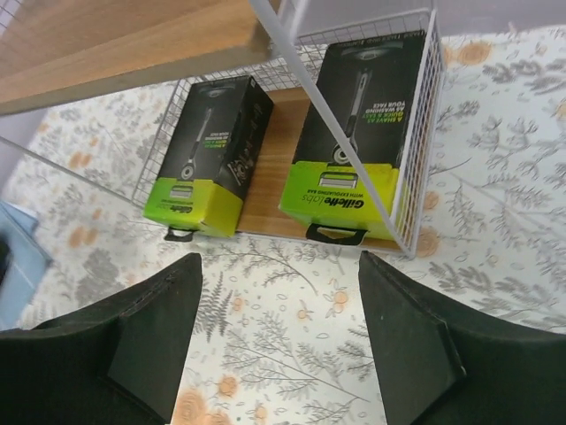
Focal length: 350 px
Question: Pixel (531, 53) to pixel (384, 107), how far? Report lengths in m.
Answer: 0.158 meters

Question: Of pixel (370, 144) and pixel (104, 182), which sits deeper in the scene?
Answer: pixel (104, 182)

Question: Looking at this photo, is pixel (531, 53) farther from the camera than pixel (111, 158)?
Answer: no

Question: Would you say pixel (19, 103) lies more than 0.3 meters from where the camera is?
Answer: no

